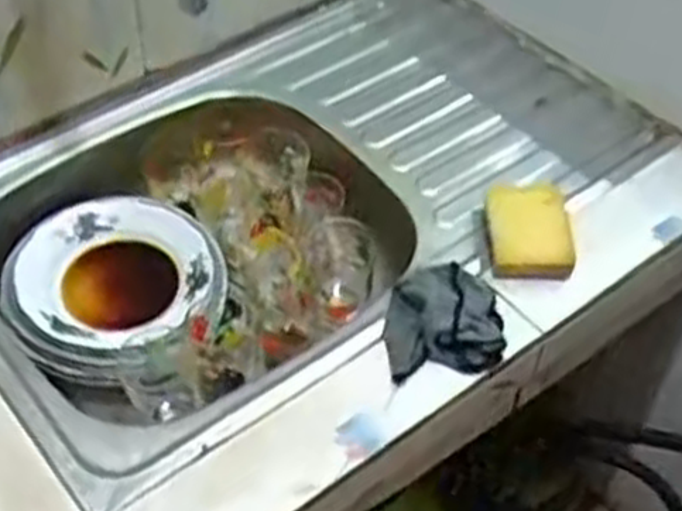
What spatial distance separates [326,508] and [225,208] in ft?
1.145

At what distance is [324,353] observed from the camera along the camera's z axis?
87.6cm

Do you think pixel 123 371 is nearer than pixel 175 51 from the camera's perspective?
Yes

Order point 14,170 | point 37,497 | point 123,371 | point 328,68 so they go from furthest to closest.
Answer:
1. point 328,68
2. point 14,170
3. point 123,371
4. point 37,497

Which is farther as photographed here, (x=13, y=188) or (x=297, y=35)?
(x=297, y=35)

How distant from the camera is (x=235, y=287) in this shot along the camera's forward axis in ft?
3.296

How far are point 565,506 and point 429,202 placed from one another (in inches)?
24.02

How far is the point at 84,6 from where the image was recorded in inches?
38.93

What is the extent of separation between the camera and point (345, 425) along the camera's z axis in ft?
2.694

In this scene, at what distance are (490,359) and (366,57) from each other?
1.383 feet

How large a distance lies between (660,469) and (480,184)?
19.43 inches

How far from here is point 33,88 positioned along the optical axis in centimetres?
99.4

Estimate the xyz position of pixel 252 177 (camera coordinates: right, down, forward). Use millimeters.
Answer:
(-92, -81, 1067)

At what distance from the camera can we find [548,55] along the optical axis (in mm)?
1131

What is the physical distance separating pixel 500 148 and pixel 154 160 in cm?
35.1

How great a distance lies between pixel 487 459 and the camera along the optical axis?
138.6 centimetres

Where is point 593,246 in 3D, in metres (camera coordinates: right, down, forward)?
(0.247, -0.009, 1.015)

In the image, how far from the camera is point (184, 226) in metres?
1.013

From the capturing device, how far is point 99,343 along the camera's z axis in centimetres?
92.0

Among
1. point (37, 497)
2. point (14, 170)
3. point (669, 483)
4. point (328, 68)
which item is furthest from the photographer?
point (669, 483)

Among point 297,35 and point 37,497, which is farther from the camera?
point 297,35

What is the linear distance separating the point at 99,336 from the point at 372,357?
252 mm

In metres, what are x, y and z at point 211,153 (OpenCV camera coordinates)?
(-0.134, -0.106, 1.073)
